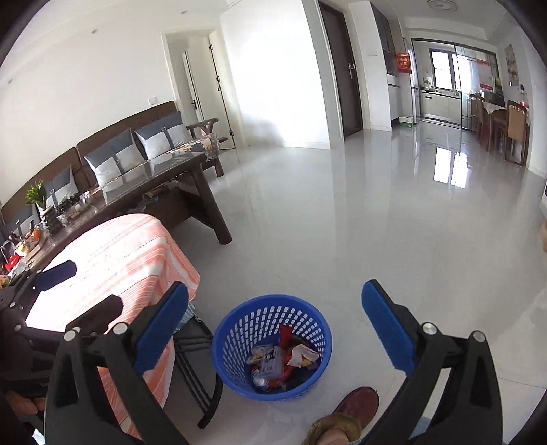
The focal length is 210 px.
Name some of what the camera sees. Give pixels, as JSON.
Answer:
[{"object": "blue basket", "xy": [272, 346]}]

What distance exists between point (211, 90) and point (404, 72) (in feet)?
11.477

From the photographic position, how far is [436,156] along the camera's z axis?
1679 millimetres

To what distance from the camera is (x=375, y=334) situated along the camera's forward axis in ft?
1.823

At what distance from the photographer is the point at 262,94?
2373 mm

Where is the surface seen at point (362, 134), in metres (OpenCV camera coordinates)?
(1.315, -1.364, 2.687)

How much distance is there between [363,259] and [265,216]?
0.651 meters

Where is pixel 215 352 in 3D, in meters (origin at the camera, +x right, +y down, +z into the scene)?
(-0.121, 0.264, 0.378)

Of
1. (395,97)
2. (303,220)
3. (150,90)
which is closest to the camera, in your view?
(303,220)

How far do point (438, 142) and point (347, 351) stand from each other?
303.9cm

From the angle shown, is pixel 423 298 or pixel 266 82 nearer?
pixel 423 298

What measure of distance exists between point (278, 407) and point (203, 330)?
0.384 metres

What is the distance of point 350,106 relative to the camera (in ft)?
8.346

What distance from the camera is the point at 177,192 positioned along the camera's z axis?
44.56 inches

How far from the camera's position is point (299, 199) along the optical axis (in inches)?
54.37

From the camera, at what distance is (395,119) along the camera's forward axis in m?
2.889

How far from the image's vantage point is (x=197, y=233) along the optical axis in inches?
49.74

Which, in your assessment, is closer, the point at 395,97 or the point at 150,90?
the point at 150,90
